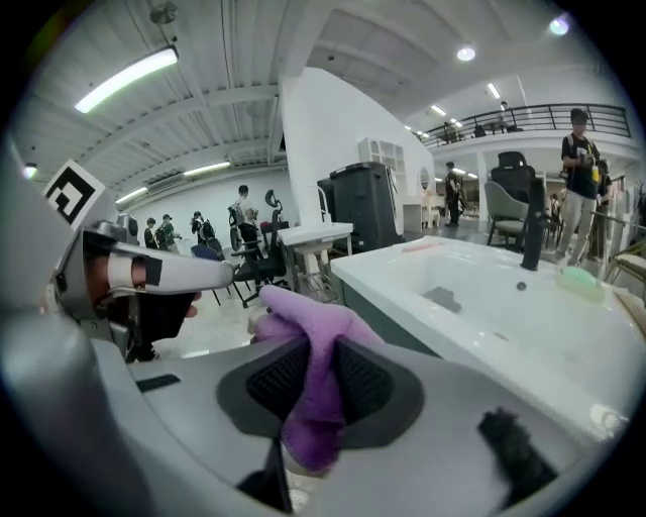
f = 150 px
(1) Assess if point (x=238, y=160) is at a larger distance from the camera than the towel.
Solution: yes
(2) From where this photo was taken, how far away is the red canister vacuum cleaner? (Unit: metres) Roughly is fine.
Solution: no red canister vacuum cleaner visible
